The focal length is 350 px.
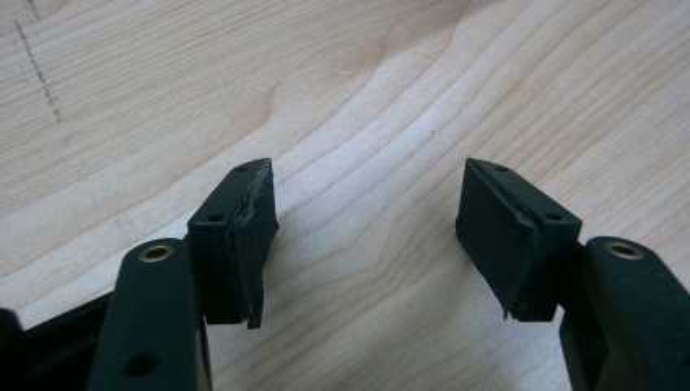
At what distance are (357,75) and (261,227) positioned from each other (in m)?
0.077

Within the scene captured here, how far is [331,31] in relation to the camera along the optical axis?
145mm

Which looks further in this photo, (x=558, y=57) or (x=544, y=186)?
(x=558, y=57)

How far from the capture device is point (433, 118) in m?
0.126

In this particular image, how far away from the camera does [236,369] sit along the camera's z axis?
89 millimetres

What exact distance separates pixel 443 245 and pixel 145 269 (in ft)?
0.255

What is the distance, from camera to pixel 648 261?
0.204 feet

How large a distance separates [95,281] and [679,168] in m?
0.187

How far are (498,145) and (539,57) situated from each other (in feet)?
0.163

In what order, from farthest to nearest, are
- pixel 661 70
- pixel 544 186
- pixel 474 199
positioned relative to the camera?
pixel 661 70 → pixel 544 186 → pixel 474 199

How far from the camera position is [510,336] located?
3.68 inches

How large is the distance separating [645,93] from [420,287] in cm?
11.8

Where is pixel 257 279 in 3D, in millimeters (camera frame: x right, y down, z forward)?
(-20, 20, 83)

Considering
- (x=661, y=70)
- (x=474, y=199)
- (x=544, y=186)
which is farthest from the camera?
(x=661, y=70)

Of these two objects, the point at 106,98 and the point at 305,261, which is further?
the point at 106,98

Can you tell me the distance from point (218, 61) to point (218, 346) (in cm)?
10.4

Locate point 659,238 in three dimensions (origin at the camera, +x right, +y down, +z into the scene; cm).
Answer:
(9.6, 1.3, 10.6)

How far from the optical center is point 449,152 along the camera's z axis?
11.9cm

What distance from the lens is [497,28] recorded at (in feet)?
0.483

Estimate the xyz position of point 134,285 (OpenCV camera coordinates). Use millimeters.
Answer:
(-35, 15, 58)

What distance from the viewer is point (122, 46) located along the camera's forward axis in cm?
14.0

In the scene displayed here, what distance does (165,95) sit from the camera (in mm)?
129
